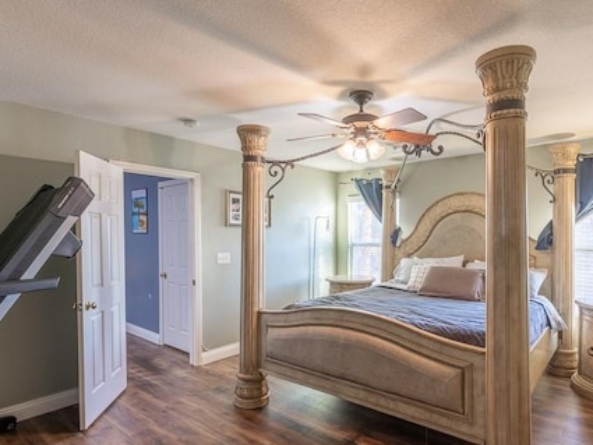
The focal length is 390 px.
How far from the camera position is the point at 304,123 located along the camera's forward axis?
3559 millimetres

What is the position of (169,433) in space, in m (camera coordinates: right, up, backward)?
(-0.89, -1.51, -2.91)

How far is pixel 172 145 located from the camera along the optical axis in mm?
4184

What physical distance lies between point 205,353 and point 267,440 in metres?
1.85

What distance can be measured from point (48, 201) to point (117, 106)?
109cm

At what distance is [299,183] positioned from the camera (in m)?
5.48

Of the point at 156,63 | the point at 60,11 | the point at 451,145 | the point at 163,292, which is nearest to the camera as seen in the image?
the point at 60,11

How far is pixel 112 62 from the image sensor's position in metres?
2.40

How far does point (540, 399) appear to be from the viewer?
3.10 m

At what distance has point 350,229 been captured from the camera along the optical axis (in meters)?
5.98

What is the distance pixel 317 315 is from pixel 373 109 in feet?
5.51

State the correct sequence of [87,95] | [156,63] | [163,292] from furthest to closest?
[163,292] → [87,95] → [156,63]

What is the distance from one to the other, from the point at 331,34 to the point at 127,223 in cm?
486

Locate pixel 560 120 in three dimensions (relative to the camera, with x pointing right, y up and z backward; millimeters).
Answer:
(2342, 904, -3173)

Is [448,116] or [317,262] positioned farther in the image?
[317,262]

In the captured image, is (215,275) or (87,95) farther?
(215,275)

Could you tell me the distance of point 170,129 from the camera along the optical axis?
3.89 metres

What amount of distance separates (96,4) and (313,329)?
7.64 ft

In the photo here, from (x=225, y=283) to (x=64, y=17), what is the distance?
3230 mm

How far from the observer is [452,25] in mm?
1777

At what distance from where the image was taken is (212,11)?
1.81m

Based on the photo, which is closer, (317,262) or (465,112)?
(465,112)

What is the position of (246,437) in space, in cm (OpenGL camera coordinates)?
(-34, -151, -279)
